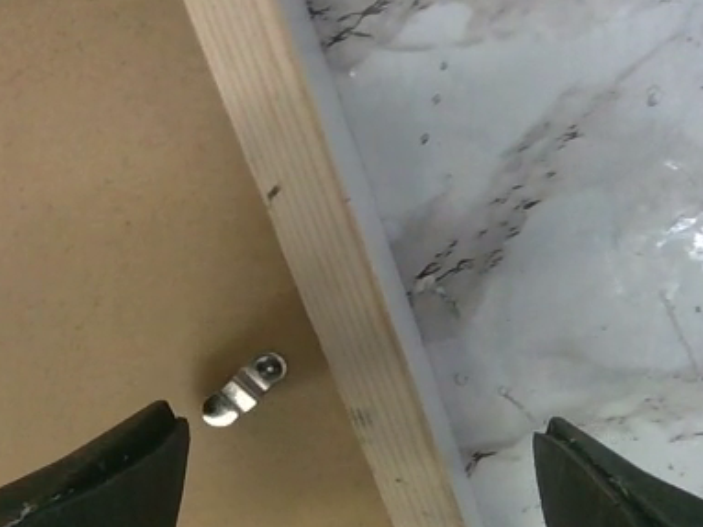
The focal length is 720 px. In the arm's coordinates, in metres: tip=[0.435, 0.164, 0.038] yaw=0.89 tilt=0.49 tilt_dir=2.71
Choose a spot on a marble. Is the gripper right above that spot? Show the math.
Marble: pixel (659, 127)
Spot straight below the gripper: (357, 436)
Gap right in the picture ≈ 0.057 m
Gap up in the picture ≈ 0.060 m
Picture right, in the arm's axes = (cos(yaw), sin(yaw)) = (cos(0.89), sin(0.89)) = (0.629, 0.777)
Picture up, in the arm's axes = (-sin(yaw), cos(yaw)) = (-0.777, 0.629)
Move = gap right × picture right + gap up × picture up = 0.057 × (0.629, 0.777) + 0.060 × (-0.777, 0.629) = (-0.011, 0.082) m
New position = tip + move = (0.435, 0.164) + (-0.011, 0.082) = (0.424, 0.246) m
Length of the move = √((-0.011)² + 0.082²) = 0.083 m
Lined up (within 0.02 m)? 0.083 ≥ 0.02, so no
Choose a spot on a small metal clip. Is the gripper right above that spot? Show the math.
Small metal clip: pixel (239, 397)
Spot straight below the gripper: (357, 436)
Gap right in the picture ≈ -0.027 m
Gap up in the picture ≈ 0.005 m
Picture right, in the arm's axes = (cos(yaw), sin(yaw)) = (cos(0.89), sin(0.89)) = (0.629, 0.777)
Picture up, in the arm's axes = (-sin(yaw), cos(yaw)) = (-0.777, 0.629)
Move = gap right × picture right + gap up × picture up = -0.027 × (0.629, 0.777) + 0.005 × (-0.777, 0.629) = (-0.021, -0.018) m
New position = tip + move = (0.435, 0.164) + (-0.021, -0.018) = (0.414, 0.146) m
Length of the move = √((-0.021)² + (-0.018)²) = 0.028 m
Lined up (within 0.02 m)? 0.028 ≥ 0.02, so no
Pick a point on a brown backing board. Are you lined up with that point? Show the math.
Brown backing board: pixel (35, 254)
Spot straight below the gripper: (357, 436)
Gap right in the picture ≈ -0.069 m
Gap up in the picture ≈ 0.036 m
Picture right, in the arm's axes = (cos(yaw), sin(yaw)) = (cos(0.89), sin(0.89)) = (0.629, 0.777)
Picture up, in the arm's axes = (-sin(yaw), cos(yaw)) = (-0.777, 0.629)
Move = gap right × picture right + gap up × picture up = -0.069 × (0.629, 0.777) + 0.036 × (-0.777, 0.629) = (-0.071, -0.031) m
New position = tip + move = (0.435, 0.164) + (-0.071, -0.031) = (0.364, 0.133) m
Length of the move = √((-0.071)² + (-0.031)²) = 0.077 m
Lined up (within 0.02 m)? 0.077 ≥ 0.02, so no
